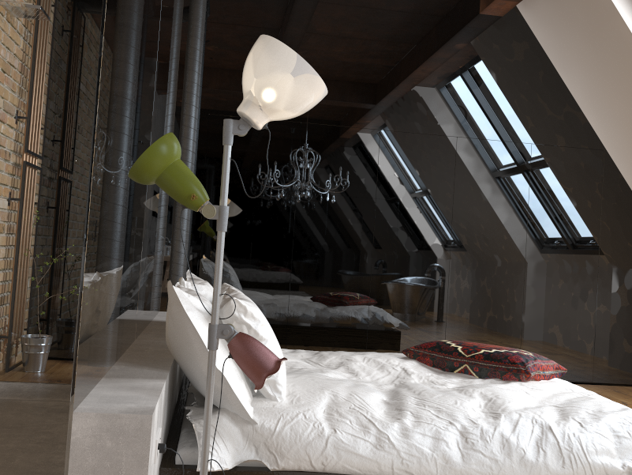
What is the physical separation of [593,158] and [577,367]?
179cm

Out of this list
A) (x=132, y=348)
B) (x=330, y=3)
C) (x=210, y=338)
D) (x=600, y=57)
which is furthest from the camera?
(x=330, y=3)

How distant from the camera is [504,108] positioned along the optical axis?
19.5 ft

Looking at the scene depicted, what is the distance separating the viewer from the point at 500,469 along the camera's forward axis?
2.51 m

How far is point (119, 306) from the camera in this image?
261cm

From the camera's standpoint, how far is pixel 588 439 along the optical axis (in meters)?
2.61

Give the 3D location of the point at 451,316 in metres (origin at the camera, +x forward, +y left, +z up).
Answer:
(5.85, -1.13, -0.66)

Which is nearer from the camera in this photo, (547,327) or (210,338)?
(210,338)

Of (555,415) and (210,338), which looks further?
(555,415)

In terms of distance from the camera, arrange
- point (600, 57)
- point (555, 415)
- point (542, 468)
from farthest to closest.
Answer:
point (600, 57) > point (555, 415) > point (542, 468)

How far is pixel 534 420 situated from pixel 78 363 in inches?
67.2

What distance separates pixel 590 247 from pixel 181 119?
3.60 m

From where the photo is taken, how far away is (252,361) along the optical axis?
6.50 ft

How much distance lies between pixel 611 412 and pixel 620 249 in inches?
143

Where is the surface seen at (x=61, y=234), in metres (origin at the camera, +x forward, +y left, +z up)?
(5.42, 1.98, 0.02)

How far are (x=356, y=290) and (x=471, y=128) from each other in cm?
168

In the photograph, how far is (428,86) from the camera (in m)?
5.85

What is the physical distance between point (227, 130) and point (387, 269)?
3.88m

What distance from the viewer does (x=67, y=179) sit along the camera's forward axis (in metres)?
5.43

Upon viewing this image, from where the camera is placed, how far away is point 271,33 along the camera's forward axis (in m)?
5.66

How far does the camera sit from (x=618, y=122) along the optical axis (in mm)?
5682

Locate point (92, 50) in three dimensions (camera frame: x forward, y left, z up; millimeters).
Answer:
(5465, 1761, 1468)

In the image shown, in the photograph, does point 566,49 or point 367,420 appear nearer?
point 367,420
